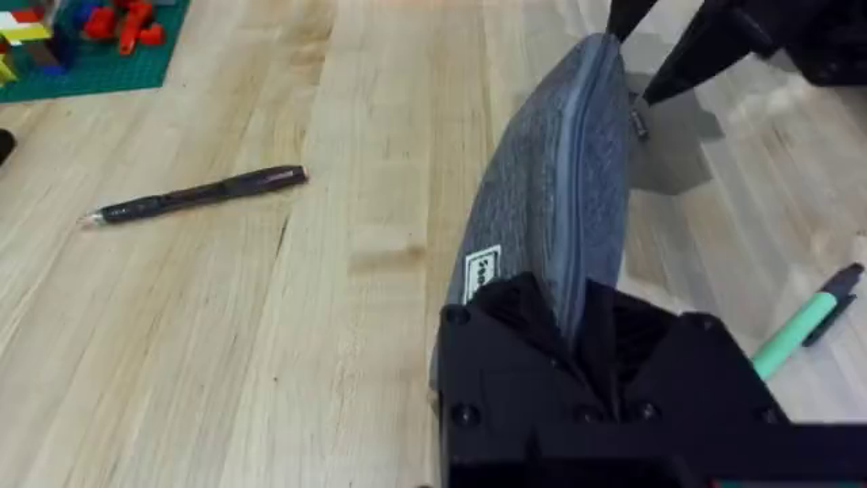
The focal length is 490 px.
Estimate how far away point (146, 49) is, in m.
0.43
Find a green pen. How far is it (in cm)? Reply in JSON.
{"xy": [817, 313], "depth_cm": 25.5}
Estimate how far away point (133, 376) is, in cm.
25.6
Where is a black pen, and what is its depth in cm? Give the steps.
Pixel: (260, 182)
Opposite edges: (82, 223), (305, 171)
Size in the image = sqrt((305 - 82)**2 + (223 - 171)**2) = 229 px
Actual size ~ 14.7 cm
Depth = focal length * actual size / size in the image = 490 * 14.7 / 229 = 31.5 cm
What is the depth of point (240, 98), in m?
0.39
